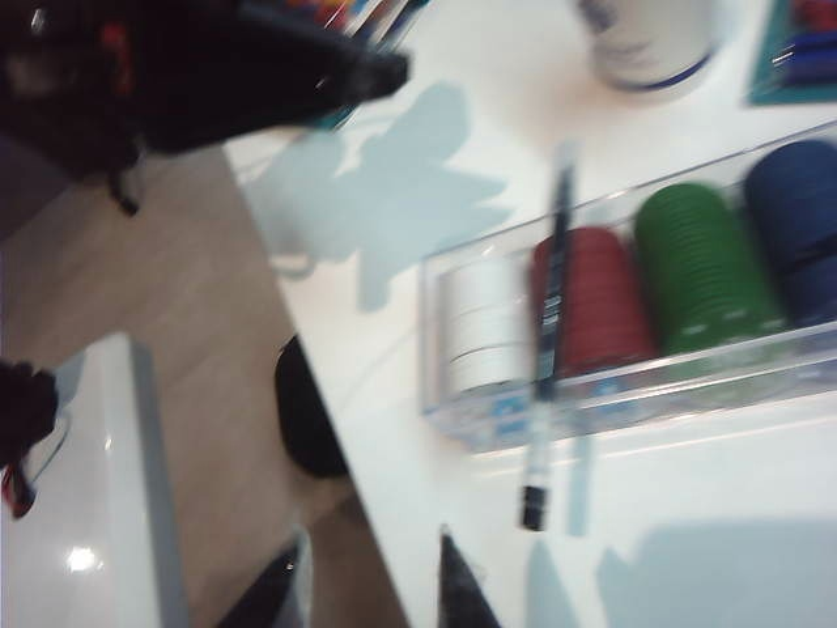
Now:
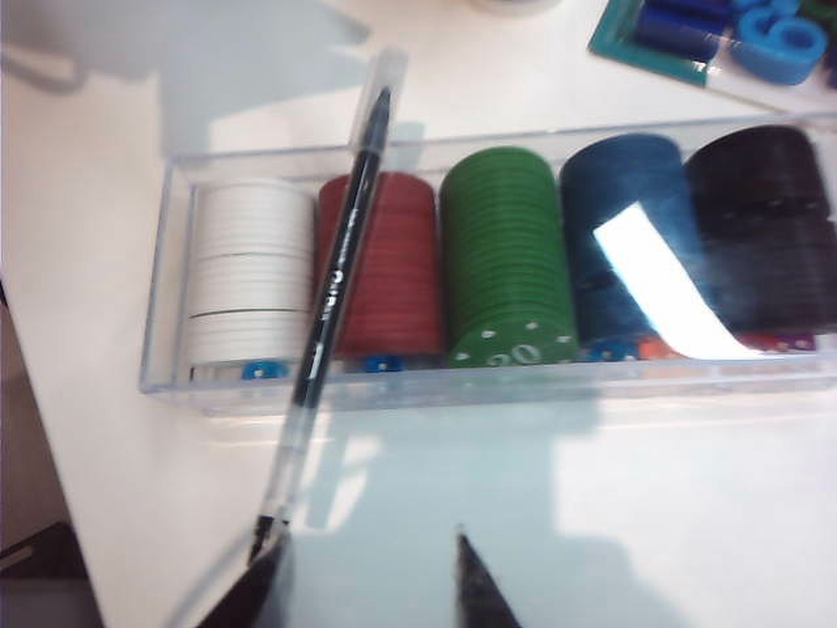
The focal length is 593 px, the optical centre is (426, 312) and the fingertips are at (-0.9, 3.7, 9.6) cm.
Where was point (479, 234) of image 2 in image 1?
[668, 251]
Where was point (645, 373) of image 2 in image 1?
out of view
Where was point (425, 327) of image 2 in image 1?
[634, 336]
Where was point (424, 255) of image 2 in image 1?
[622, 282]
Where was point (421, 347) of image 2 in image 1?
[634, 352]
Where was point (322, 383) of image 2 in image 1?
[557, 382]
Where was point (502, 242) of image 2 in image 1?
[691, 251]
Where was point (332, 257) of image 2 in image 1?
[545, 289]
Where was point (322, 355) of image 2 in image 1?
[554, 359]
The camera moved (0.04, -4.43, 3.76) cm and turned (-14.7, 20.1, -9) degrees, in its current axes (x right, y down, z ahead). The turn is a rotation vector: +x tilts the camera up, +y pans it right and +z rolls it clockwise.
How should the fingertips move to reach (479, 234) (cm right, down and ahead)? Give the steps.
In image 1: (668, 251)
Lens distortion: small
With the camera's turn undone = (668, 251) rotated by (14.7, -20.1, 9) degrees = (472, 123)
Parallax in y = 123 - 234 = -111 px
Pixels from centre = 123 - 312 = -189 px
Depth = (focal length * move down - pixels from centre * move ahead) / parallax = (593 * (-4.43) - (-189) * 3.76) / (-111) = (-2626.99 - (-710.64)) / (-111) = -1916.35 / (-111) = 17.3 cm
Right of the camera = (x - centre x) * depth / focal length = (479 - 426) * 17.3 / 593 = 1.5 cm
Down from the camera = (y - centre y) * depth / focal length = (234 - 312) * 17.3 / 593 = -2.3 cm
From the fingertips = (right, down, depth) - fingertips = (1.5, -2.3, 17.3) - (-0.9, 3.7, 9.6) = (2.4, -6.0, 7.7) cm
Is that point where the fingertips would close? no
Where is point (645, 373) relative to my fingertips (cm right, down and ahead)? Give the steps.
In image 1: out of view, so can't triangulate
Depth ≈ 17.1 cm
Right of the camera = (x - centre x) * depth / focal length = (645 - 426) * 17.1 / 593 = 6.3 cm
Down from the camera = (y - centre y) * depth / focal length = (373 - 312) * 17.1 / 593 = 1.8 cm
From the fingertips = (right, down, depth) - fingertips = (6.3, 1.8, 17.1) - (-0.9, 3.7, 9.6) = (7.2, -1.9, 7.5) cm
Is that point where the fingertips would close? no
